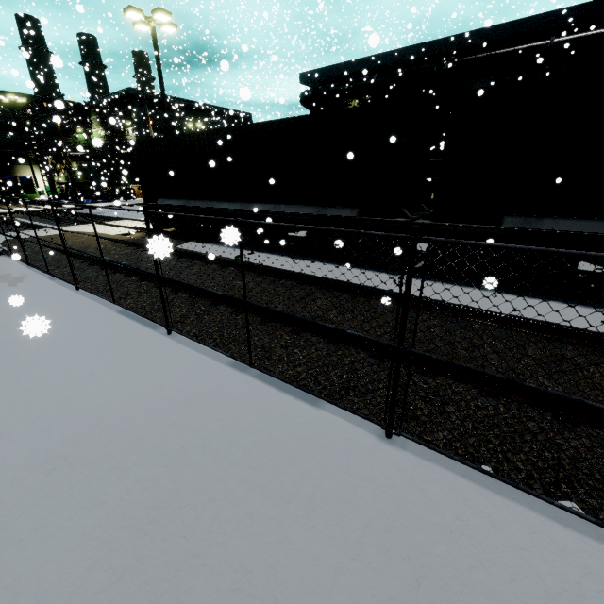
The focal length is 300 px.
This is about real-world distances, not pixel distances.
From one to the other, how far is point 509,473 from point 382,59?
26.8 m

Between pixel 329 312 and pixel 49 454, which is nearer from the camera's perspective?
pixel 49 454

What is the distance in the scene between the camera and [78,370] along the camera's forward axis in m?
4.46

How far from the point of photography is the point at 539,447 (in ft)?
9.84

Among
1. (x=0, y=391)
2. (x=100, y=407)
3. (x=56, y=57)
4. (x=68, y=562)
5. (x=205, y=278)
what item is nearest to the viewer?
(x=68, y=562)

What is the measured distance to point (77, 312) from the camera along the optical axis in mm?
6473

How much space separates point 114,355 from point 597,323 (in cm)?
843

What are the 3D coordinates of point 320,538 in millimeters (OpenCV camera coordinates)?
(147, 1887, 2410)

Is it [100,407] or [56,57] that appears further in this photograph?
[56,57]

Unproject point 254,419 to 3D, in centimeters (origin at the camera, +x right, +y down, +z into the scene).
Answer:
(-55, 136, 349)

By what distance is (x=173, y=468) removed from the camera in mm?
3109

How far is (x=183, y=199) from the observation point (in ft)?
41.7

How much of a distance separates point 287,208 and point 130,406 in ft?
24.4

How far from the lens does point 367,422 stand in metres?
3.47

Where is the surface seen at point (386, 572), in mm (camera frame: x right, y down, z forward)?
(653, 2090, 2334)

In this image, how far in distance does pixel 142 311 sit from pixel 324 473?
5.21 m

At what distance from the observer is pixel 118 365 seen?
459 centimetres

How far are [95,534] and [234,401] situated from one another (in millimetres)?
1687

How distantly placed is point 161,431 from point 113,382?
1.34m

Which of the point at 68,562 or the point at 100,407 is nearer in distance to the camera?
the point at 68,562

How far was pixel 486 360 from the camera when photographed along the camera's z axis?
14.3 ft

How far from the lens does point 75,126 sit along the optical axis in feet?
172

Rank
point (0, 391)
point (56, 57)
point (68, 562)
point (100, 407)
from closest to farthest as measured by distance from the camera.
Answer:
point (68, 562), point (100, 407), point (0, 391), point (56, 57)
